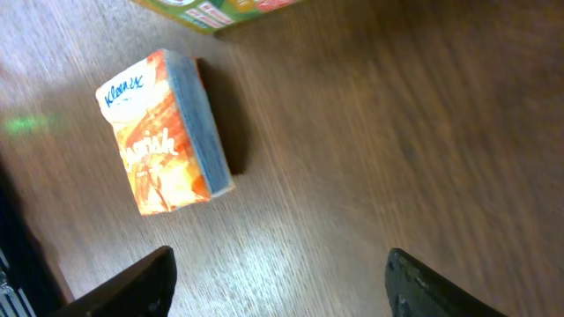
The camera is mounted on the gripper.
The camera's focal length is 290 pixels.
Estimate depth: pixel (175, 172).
0.141 m
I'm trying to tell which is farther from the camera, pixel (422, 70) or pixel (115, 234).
pixel (115, 234)
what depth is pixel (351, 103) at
0.134 m
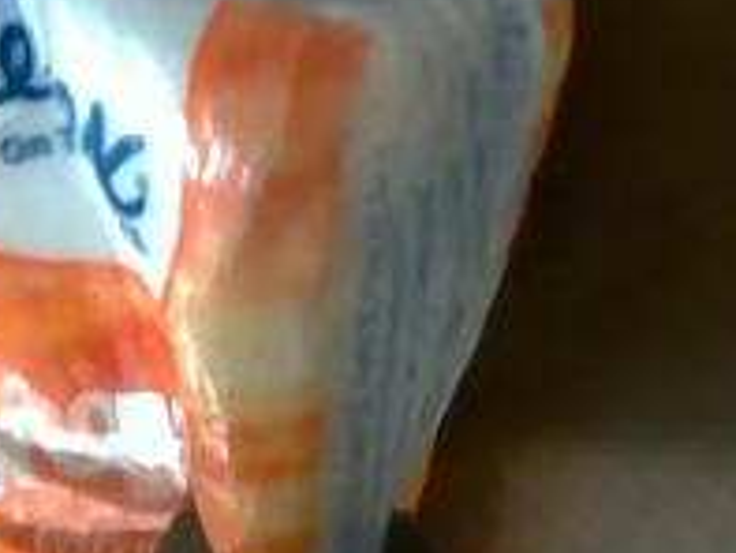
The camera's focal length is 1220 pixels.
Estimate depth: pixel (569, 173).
0.087 m
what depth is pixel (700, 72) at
0.077 m
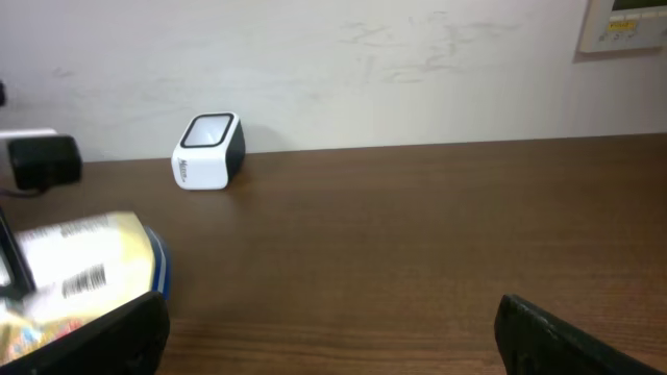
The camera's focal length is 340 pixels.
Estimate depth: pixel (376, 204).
0.458 m
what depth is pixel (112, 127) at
0.657 m
